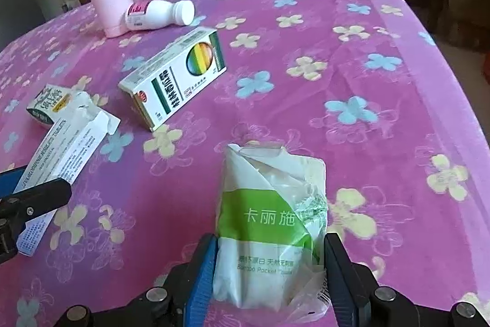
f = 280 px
true width of the plastic wrapper at (273, 204) - 4.4cm.
spatial distance the box at (193, 61) to the plastic wrapper at (273, 204) - 18.0cm.
the box at (193, 61) vs the plastic wrapper at (273, 204) closest - The plastic wrapper.
